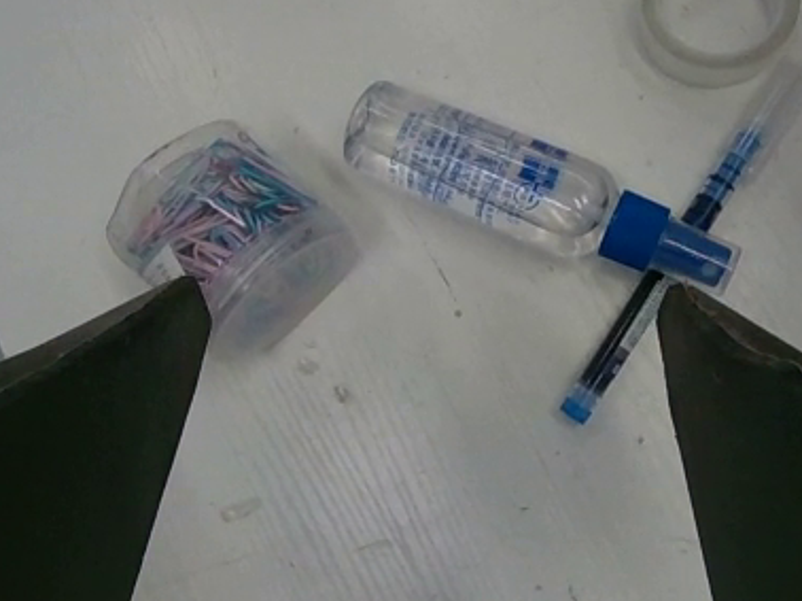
[request] Would pulling the blue cap seen at (637,226) to the left bring it closer to the centre of the photo?
[reply] yes
[request] Would nudging the blue cap seen at (637,226) a little to the right in the camera's view make the gap between the blue cap seen at (637,226) and the gripper smaller or larger?
[reply] larger
[request] Is it false that the blue pen seen at (788,88) sits left of the photo's centre?
[reply] yes
